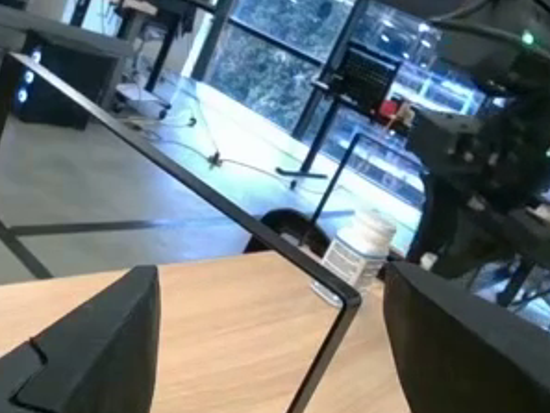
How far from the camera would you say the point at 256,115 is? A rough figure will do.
About 15 ft.

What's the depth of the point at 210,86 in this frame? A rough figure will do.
About 16 ft.

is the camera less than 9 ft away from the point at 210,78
No.

